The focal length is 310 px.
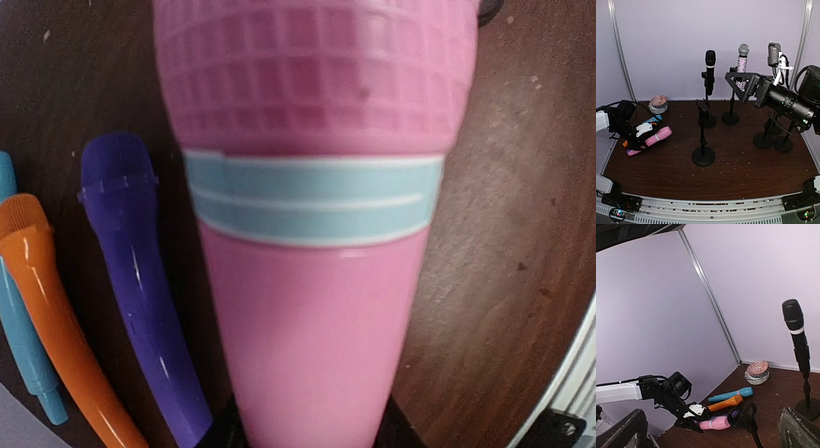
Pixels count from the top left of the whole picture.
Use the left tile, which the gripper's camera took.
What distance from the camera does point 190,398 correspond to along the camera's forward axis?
0.165 metres

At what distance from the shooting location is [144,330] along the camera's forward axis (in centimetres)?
15.4

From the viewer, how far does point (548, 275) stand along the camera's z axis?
17.6 centimetres

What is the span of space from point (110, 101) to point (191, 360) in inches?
7.43

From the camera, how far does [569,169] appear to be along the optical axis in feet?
0.561

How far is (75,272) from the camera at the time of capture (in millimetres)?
191

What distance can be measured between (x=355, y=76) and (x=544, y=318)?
9.24 inches

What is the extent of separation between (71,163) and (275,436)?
23.4 centimetres

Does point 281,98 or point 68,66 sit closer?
point 281,98

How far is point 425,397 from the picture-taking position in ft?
0.606

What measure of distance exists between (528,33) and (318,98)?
255 millimetres

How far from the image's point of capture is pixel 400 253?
48 millimetres

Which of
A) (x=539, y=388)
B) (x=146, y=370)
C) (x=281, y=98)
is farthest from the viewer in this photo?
(x=539, y=388)

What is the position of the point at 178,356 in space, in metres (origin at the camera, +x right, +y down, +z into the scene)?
(-0.075, 0.072, 0.165)

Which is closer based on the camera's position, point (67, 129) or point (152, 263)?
point (152, 263)

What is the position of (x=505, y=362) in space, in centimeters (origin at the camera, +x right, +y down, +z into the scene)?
(14.3, 9.2, 18.1)

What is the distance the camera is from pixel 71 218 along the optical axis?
7.45 inches
